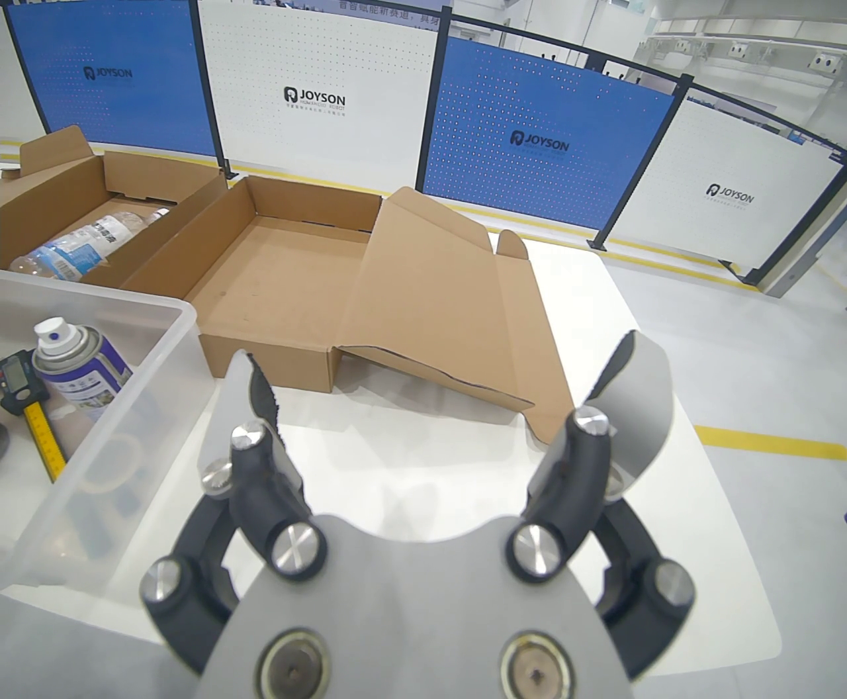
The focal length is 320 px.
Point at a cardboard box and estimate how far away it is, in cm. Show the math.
Location: (283, 273)
Endpoints: (158, 251), (549, 329)
Apparent span = sqrt((549 - 158)^2 + (329 - 251)^2) = 399 px
Real span: about 48.3 cm
Distance from the camera = focal length * real span / apparent span = 320 * 48.3 / 399 = 38.7 cm
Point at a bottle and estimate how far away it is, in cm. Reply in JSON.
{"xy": [83, 251], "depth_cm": 31.3}
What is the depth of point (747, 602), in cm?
23.9
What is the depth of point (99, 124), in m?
2.19
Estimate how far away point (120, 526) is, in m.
0.20
